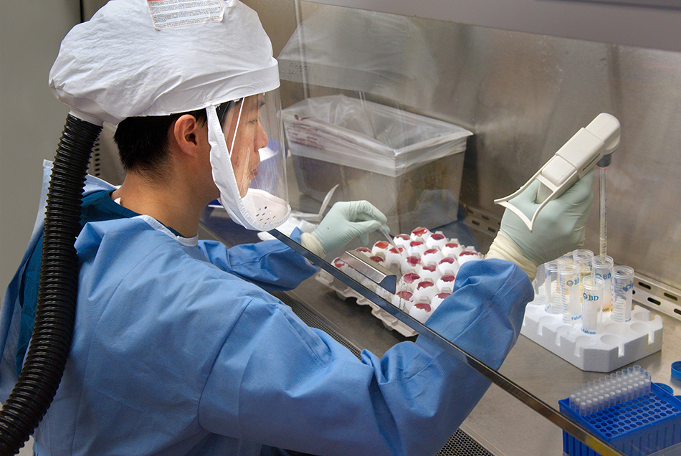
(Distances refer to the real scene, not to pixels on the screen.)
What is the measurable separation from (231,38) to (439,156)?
54 centimetres

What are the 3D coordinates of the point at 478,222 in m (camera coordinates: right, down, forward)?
(0.29, -0.01, 1.15)

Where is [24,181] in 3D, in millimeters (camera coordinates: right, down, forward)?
(-1433, -213, 2504)

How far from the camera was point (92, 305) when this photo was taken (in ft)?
3.27

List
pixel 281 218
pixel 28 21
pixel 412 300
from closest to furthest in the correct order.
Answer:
pixel 412 300 < pixel 281 218 < pixel 28 21

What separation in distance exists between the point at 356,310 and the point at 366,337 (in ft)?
0.39

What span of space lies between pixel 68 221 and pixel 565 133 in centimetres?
99

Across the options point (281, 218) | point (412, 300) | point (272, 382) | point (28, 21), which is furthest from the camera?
point (28, 21)

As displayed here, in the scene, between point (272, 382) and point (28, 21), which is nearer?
point (272, 382)

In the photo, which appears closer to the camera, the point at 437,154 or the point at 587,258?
the point at 587,258

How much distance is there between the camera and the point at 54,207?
1095 mm

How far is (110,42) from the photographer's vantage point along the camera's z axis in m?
1.04

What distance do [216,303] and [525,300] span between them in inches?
21.5

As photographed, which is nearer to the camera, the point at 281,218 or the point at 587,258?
the point at 587,258

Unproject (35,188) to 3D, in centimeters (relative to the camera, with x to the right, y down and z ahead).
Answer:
(-143, -18, 259)

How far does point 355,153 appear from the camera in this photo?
58.3 inches

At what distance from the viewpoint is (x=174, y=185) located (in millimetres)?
1199

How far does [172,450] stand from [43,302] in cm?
36

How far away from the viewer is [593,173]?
96 cm

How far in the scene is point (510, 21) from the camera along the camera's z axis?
897 millimetres

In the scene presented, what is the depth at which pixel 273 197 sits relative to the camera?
1342 mm

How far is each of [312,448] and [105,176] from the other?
7.36 ft

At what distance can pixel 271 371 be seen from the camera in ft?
3.03
